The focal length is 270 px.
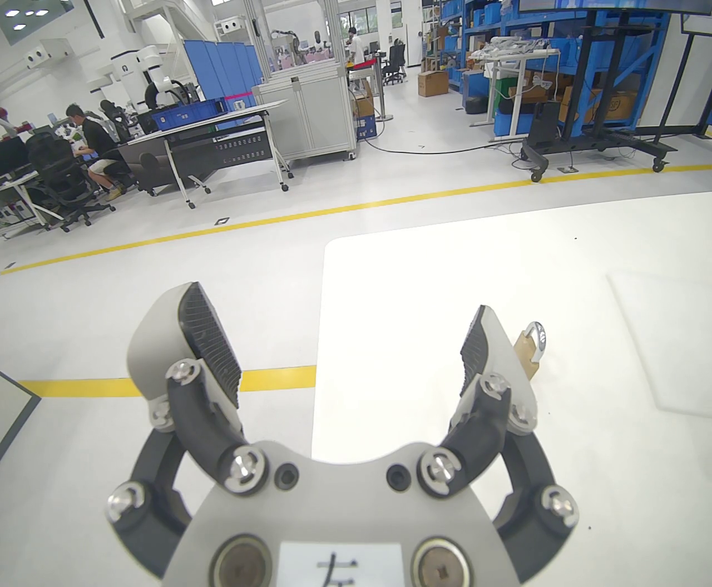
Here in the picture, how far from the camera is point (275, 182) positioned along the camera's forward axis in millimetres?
2854

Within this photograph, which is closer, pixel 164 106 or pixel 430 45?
pixel 164 106

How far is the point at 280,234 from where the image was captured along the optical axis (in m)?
2.054

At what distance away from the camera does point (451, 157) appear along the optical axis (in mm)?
2574

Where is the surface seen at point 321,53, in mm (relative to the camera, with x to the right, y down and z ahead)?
(-258, -2551, 2705)

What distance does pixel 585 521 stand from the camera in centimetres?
19.1

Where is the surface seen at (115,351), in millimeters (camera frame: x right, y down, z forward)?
(-1340, 337, 1488)

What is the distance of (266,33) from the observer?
7.549ft

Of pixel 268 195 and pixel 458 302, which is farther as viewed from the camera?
pixel 268 195

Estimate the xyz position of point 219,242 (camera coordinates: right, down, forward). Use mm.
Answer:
(-1024, -410, 2134)

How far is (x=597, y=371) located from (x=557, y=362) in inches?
1.52

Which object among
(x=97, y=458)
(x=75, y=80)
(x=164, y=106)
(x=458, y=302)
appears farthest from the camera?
(x=75, y=80)

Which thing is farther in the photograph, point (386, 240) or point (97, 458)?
point (97, 458)

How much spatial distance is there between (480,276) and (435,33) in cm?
805.1

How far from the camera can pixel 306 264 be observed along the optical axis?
1.720 metres

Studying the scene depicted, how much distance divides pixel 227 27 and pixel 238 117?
5184 mm

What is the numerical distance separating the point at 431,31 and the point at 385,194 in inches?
259.66

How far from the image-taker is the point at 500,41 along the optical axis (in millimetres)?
2576

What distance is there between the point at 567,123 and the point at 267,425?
3.056 m

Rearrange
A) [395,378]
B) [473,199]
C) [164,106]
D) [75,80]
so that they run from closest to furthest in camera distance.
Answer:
[395,378] < [473,199] < [164,106] < [75,80]

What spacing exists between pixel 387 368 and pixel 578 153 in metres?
3.100

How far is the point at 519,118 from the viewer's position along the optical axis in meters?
2.629

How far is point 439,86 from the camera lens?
5.308m
